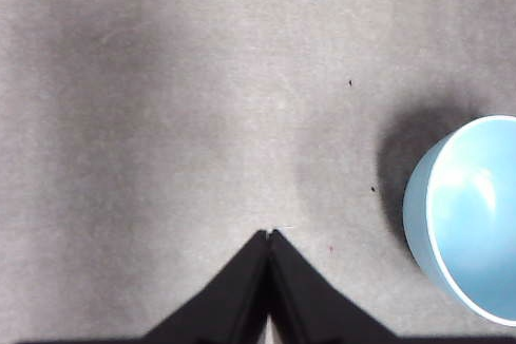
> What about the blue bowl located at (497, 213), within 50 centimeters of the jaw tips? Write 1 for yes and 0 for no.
1
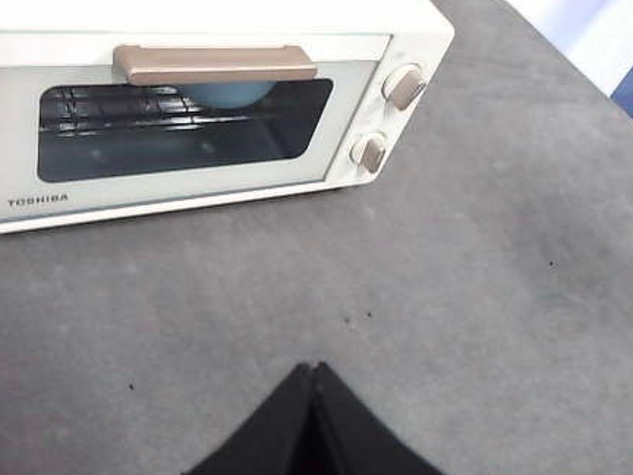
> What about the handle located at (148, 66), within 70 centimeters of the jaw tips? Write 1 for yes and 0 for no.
1
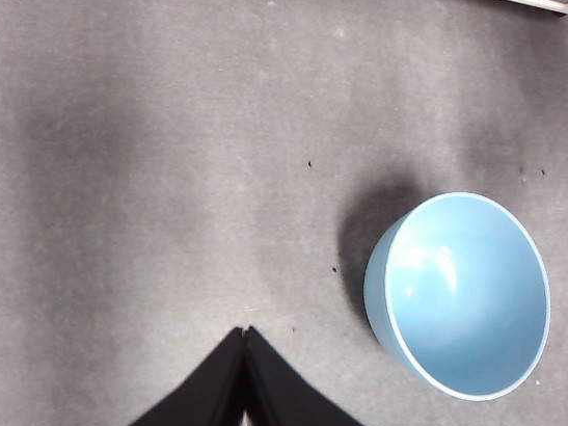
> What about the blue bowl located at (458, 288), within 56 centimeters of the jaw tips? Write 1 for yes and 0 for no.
1
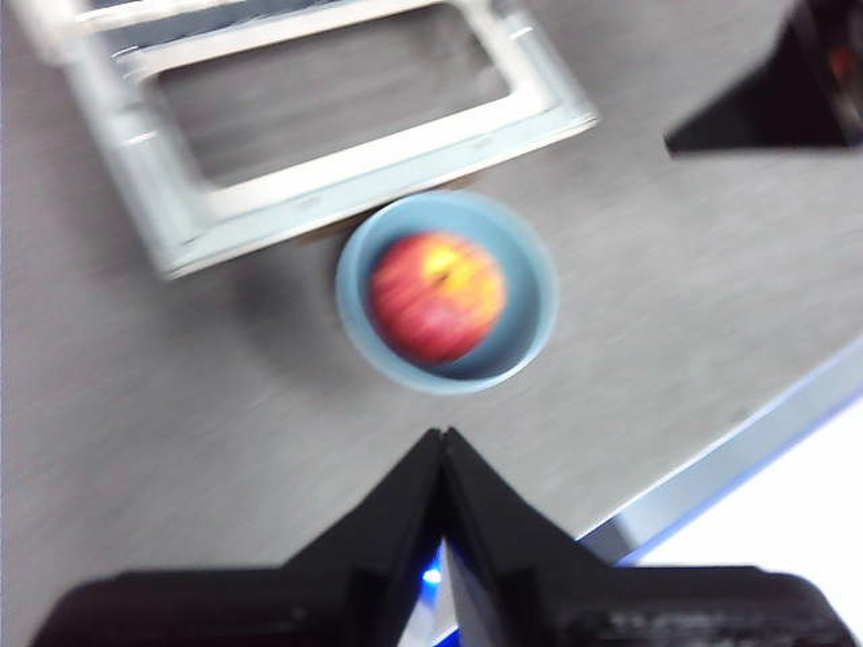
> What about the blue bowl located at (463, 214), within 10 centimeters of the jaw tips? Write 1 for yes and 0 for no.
0
